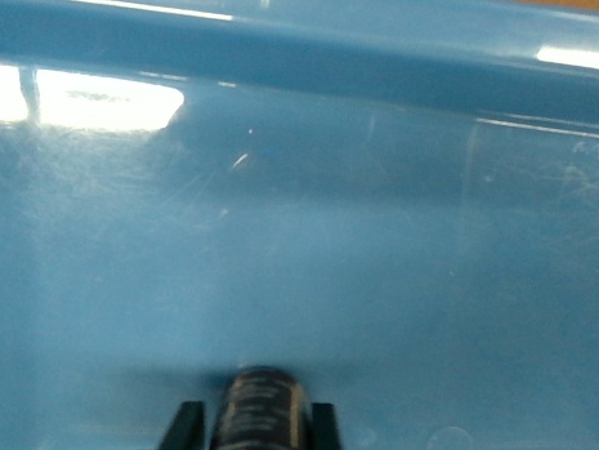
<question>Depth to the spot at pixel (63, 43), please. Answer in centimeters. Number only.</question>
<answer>13.2</answer>
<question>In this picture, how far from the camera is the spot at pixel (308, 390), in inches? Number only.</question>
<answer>6.4</answer>
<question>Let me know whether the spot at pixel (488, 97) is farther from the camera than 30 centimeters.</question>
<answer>no</answer>
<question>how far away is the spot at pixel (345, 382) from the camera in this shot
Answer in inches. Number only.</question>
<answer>6.4</answer>
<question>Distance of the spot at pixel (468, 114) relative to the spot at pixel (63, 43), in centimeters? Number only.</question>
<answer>11.3</answer>
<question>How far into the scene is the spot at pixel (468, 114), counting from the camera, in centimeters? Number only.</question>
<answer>14.8</answer>
